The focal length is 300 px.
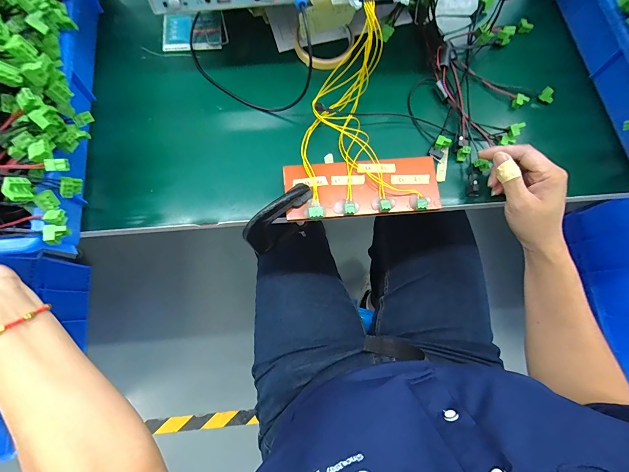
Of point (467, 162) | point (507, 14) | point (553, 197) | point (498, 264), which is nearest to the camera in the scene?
point (553, 197)

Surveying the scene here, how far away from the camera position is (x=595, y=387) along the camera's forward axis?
0.358m

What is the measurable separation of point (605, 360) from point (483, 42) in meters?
0.436

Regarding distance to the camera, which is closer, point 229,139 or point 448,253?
point 229,139

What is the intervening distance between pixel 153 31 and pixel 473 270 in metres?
0.613

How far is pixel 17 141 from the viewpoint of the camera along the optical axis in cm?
27.8

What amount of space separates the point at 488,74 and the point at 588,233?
75.8 cm

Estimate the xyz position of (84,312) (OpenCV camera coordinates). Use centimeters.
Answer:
(-76.6, 25.5, 100.5)

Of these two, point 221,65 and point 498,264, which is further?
point 498,264

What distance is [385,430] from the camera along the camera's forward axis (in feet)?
0.768

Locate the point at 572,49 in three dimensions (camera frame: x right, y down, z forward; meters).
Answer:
(0.387, -0.280, 0.453)

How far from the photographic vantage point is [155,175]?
1.330 feet

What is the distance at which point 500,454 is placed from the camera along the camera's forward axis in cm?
19.3

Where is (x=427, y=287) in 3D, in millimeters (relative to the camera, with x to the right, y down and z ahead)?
(191, 87, 513)

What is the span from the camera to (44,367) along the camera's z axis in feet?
0.906

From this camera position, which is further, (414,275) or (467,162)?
(414,275)

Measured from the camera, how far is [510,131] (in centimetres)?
40.4

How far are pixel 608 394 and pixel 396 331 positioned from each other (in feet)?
0.853

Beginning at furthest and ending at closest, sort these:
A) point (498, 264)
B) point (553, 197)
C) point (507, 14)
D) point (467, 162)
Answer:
point (498, 264) > point (507, 14) > point (467, 162) > point (553, 197)

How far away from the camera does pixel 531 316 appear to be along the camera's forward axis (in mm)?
398

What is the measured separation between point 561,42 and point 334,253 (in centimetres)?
79.2

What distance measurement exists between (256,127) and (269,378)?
383mm

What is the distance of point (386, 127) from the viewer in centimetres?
42.7
